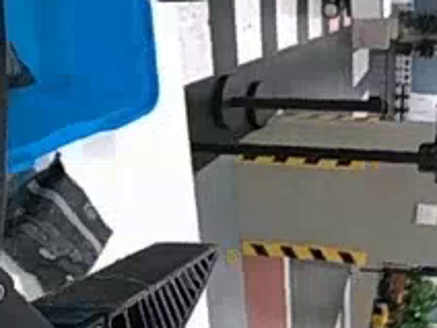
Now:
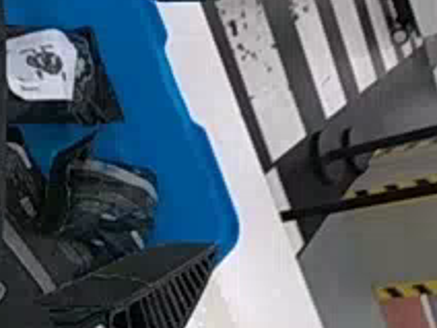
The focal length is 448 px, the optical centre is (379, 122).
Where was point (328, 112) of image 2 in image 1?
[241, 59]
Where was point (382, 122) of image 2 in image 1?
[291, 87]
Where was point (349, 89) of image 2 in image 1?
[268, 45]
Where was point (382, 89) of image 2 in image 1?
[299, 55]
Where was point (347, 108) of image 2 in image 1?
[261, 61]
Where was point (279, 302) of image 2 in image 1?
[167, 191]
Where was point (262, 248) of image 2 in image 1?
[165, 137]
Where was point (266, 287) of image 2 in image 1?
[160, 173]
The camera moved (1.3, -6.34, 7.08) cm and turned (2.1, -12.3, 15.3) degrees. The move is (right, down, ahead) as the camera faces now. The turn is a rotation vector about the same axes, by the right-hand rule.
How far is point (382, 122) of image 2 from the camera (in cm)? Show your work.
Same point in image 1: (291, 87)
Lens distortion: small
Without the rotation = (291, 87) rotated by (-2.1, 12.3, -15.3) degrees = (383, 115)
Disparity in y = 115 − 122 = -7 px, too small to triangulate
Estimated depth ≈ 379.2 cm
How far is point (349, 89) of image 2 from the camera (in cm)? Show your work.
Same point in image 1: (268, 45)
Lens distortion: small
Without the rotation = (268, 45) rotated by (-2.1, 12.3, -15.3) degrees = (352, 82)
Disparity in y = 82 − 89 = -7 px, too small to triangulate
Estimated depth ≈ 321.9 cm
